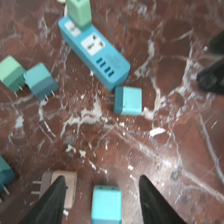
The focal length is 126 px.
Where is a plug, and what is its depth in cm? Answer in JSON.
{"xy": [105, 203], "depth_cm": 17.1}
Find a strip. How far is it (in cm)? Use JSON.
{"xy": [117, 79], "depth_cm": 21.3}
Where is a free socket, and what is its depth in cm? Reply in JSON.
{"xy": [92, 46], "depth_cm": 22.7}
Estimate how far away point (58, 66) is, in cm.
25.1
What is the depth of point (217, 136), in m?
0.220
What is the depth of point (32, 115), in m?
0.227
